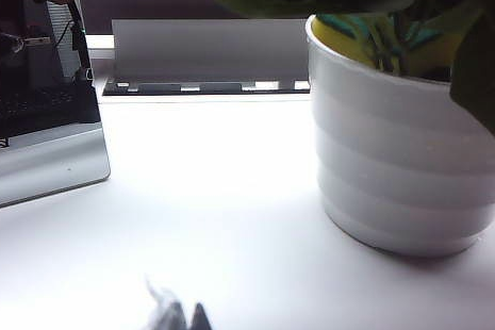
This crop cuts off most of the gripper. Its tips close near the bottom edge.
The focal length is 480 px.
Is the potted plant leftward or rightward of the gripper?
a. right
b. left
a

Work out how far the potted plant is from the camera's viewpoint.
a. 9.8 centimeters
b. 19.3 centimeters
b

